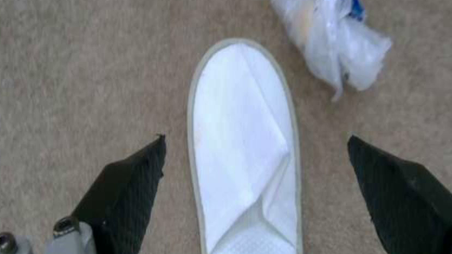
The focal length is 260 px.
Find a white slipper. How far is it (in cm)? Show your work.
Pixel: (243, 134)
Opposite edges: (193, 185), (299, 179)
Apparent size = sqrt((299 - 193)^2 + (185 - 179)^2) = 106 px
Real size: about 10.9 cm
Depth = focal length * real size / apparent size = 260 * 10.9 / 106 = 26.7 cm
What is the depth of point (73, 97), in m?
0.281
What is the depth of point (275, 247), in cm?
24.8
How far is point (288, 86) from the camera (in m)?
0.298
